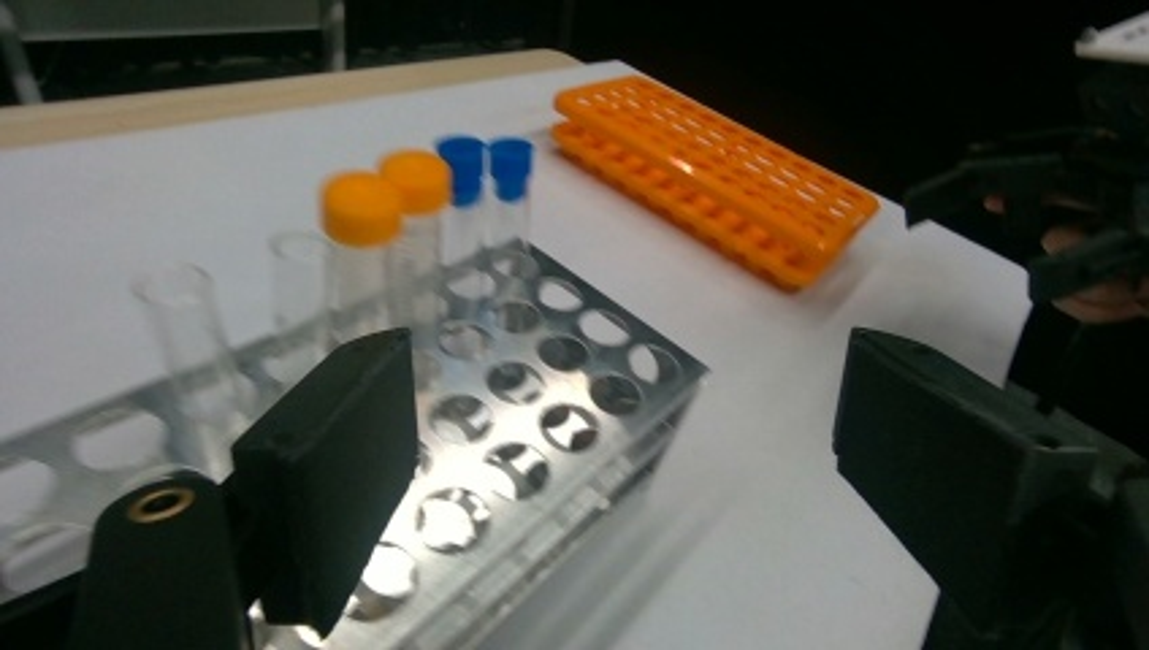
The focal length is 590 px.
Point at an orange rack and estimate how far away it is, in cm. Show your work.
Pixel: (768, 207)
Endpoints: (557, 100), (843, 249)
Span in pixels = √((843 - 557)² + (249 - 100)²) = 322 px
True span ≈ 23.5 cm
Distance from the camera = focal length · true span / span in pixels = 590 · 23.5 / 322 = 43.1 cm
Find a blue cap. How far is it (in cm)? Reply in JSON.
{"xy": [513, 150], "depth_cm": 20.6}
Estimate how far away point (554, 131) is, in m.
0.471
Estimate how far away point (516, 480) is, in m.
0.162
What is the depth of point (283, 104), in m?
0.483
